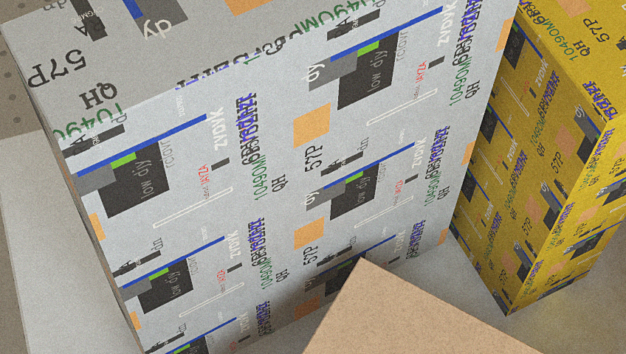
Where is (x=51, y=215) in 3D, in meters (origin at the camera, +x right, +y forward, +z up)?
(-0.174, 0.652, -0.026)

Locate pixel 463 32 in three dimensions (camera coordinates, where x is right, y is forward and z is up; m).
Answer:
(0.065, 0.425, 0.063)

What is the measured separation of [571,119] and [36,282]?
1.181ft

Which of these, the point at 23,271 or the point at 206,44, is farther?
the point at 23,271

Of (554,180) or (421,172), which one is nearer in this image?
(554,180)

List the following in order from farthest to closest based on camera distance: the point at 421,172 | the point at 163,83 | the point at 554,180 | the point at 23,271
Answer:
1. the point at 23,271
2. the point at 421,172
3. the point at 554,180
4. the point at 163,83

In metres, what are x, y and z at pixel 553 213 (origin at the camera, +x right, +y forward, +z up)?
(0.123, 0.500, -0.019)

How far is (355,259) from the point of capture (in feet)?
1.91

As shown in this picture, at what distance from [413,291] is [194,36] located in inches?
9.11

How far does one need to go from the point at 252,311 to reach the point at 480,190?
151 millimetres

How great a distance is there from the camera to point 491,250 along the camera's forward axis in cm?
59.8

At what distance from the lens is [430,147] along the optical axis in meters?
0.51

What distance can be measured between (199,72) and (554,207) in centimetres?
22.5

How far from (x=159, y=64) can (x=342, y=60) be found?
78 millimetres

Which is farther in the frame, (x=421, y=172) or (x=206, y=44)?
(x=421, y=172)

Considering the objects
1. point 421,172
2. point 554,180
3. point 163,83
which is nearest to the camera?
point 163,83

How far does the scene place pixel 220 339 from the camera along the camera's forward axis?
57.4 cm

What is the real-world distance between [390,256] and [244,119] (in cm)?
24.7

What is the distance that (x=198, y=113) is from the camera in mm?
368

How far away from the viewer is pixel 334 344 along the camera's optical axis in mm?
519

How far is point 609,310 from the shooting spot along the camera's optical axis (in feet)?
2.05

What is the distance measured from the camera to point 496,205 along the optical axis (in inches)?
22.15

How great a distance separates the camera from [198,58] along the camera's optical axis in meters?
0.35
